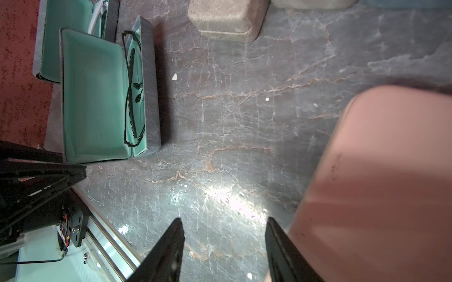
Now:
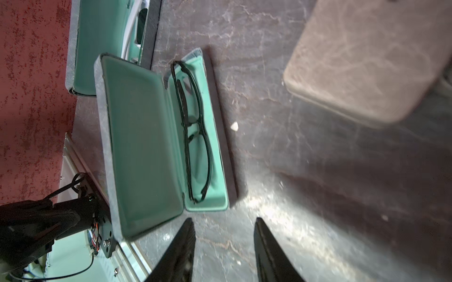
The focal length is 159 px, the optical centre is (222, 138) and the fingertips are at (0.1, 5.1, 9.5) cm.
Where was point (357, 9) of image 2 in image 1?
out of view
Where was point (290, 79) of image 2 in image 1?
[190, 14]
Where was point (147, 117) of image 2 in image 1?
[102, 80]
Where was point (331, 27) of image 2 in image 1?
out of view
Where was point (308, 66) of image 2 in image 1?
[198, 2]
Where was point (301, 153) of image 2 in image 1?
[217, 77]
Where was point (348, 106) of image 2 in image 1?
[220, 17]
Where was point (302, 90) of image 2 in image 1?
[198, 19]
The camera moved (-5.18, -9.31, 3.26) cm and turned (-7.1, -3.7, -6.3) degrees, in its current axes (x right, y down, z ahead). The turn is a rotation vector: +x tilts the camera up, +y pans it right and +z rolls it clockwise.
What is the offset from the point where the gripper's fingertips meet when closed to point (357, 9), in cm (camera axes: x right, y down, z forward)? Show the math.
Match in image 1: out of view, so can't triangulate
Estimated depth ~ 8.4 cm
Right of the camera ~ 7.2 cm
Down from the camera ~ -6.4 cm
Offset = (right, down, depth) - fingertips = (7.2, -6.4, 8.4) - (0.1, 5.1, 9.5) = (7.1, -11.5, -1.1) cm
Between the fingers? no
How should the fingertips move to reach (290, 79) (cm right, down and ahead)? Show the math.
Match in image 1: (190, 14)
Lens distortion: small, but non-square pixels can throw off triangulation
Estimated depth ~ 10.3 cm
Right of the camera ~ 4.4 cm
Down from the camera ~ -3.6 cm
Offset = (right, down, depth) - fingertips = (4.4, -3.6, 10.3) - (0.1, 5.1, 9.5) = (4.3, -8.7, 0.8) cm
Between the fingers? no
